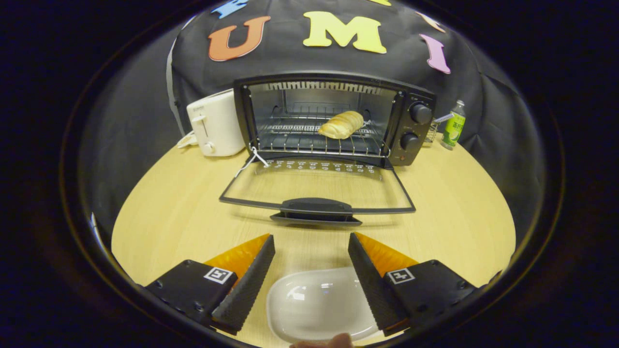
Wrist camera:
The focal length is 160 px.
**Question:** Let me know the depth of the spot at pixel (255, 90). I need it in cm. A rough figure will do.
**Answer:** 21cm

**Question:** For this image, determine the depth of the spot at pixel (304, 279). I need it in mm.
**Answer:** 124mm

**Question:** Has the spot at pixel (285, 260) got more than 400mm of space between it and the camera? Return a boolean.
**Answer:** false

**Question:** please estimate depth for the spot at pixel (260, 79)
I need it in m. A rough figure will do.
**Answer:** 0.17m

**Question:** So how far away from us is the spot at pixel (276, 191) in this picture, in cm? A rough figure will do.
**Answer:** 24cm

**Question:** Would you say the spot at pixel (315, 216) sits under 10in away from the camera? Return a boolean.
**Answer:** true

